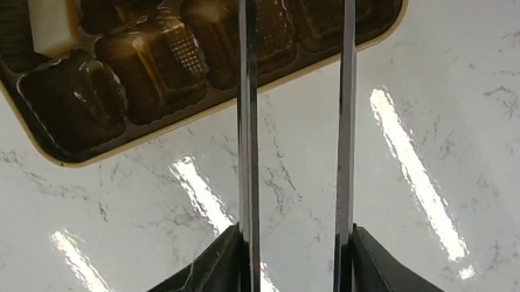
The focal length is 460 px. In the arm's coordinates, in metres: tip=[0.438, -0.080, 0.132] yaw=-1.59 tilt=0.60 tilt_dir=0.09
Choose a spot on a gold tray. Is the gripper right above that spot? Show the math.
Gold tray: pixel (82, 158)
Where the gripper would land: (312, 154)
Offset right in the picture ~ -0.105 m
Offset up in the picture ~ 0.010 m
Picture right, in the arm's axes = (cos(yaw), sin(yaw)) = (cos(-1.59), sin(-1.59)) = (-0.019, -1.000)
Picture up, in the arm's axes = (-sin(yaw), cos(yaw)) = (1.000, -0.019)
Move = offset right * picture right + offset up * picture up = -0.105 * (-0.019, -1.000) + 0.010 * (1.000, -0.019) = (0.012, 0.105) m
Target = tip + move = (0.438, -0.080) + (0.012, 0.105) = (0.450, 0.025) m
Distance to move = sqrt(0.012**2 + 0.105**2) = 0.106 m
Lined up (within 0.02 m)? 0.106 >= 0.02, so no
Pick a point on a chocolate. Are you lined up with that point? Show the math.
Chocolate: pixel (53, 14)
Where the gripper would land: (312, 154)
Offset right in the picture ~ -0.123 m
Offset up in the picture ~ 0.076 m
Picture right, in the arm's axes = (cos(yaw), sin(yaw)) = (cos(-1.59), sin(-1.59)) = (-0.019, -1.000)
Picture up, in the arm's axes = (-sin(yaw), cos(yaw)) = (1.000, -0.019)
Move = offset right * picture right + offset up * picture up = -0.123 * (-0.019, -1.000) + 0.076 * (1.000, -0.019) = (0.078, 0.122) m
Target = tip + move = (0.438, -0.080) + (0.078, 0.122) = (0.516, 0.042) m
Distance to move = sqrt(0.078**2 + 0.122**2) = 0.145 m
Lined up (within 0.02 m)? 0.145 >= 0.02, so no
